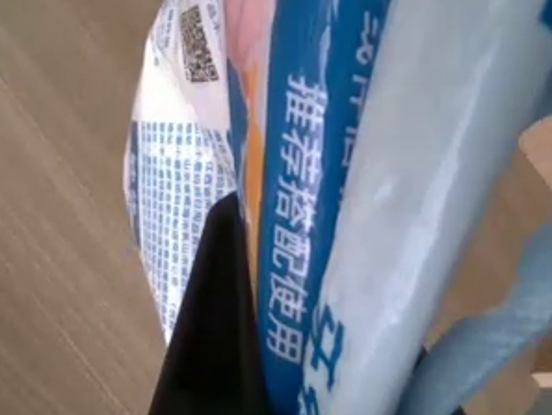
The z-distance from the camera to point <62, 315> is 35.8 centimetres.
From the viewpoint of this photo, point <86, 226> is 38.0 centimetres away.
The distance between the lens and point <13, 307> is 34.7 centimetres.
